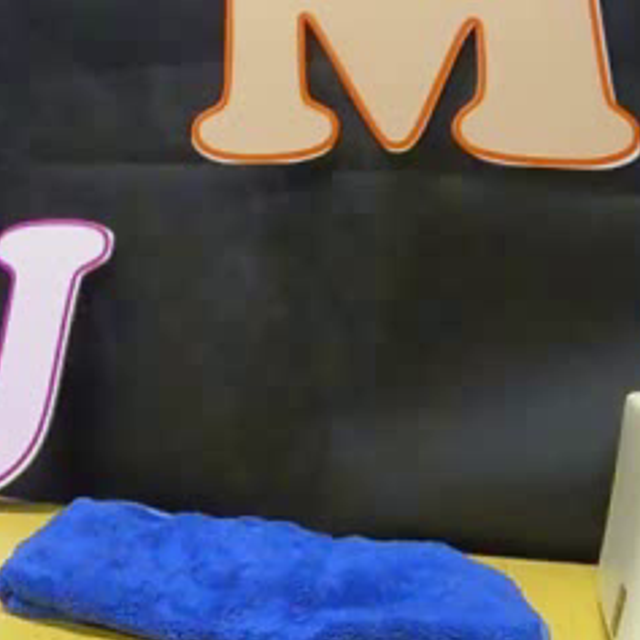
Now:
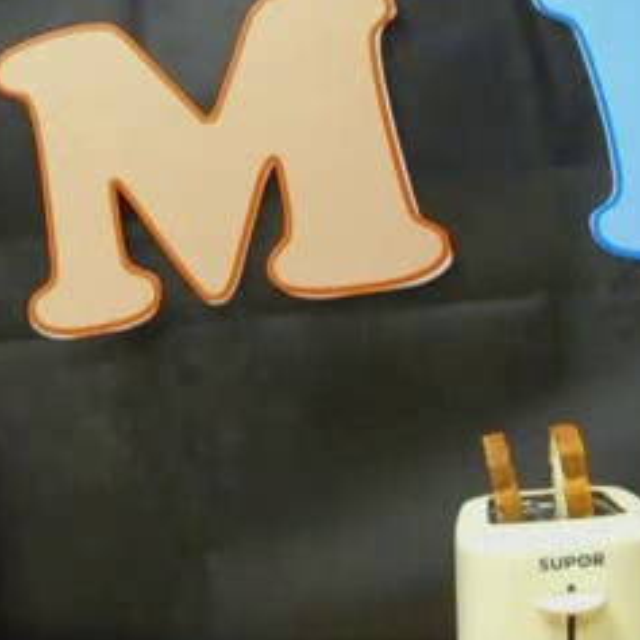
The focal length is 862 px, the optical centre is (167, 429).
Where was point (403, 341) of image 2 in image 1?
[575, 227]
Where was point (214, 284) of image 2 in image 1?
[395, 132]
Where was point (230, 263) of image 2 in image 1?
[416, 114]
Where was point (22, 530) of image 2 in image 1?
[137, 367]
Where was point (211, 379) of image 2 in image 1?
[374, 230]
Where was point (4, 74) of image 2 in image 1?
out of view
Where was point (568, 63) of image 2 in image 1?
out of view
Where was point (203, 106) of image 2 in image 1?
out of view
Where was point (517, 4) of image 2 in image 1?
out of view
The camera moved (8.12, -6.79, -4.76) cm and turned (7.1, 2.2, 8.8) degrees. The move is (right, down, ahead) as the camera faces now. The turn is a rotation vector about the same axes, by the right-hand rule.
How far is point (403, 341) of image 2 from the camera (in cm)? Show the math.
Match in image 1: (575, 227)
Lens distortion: too large to triangulate
Depth ≈ 67.8 cm
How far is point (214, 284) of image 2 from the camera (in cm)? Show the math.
Match in image 1: (395, 132)
Lens distortion: too large to triangulate
Depth ≈ 71.6 cm
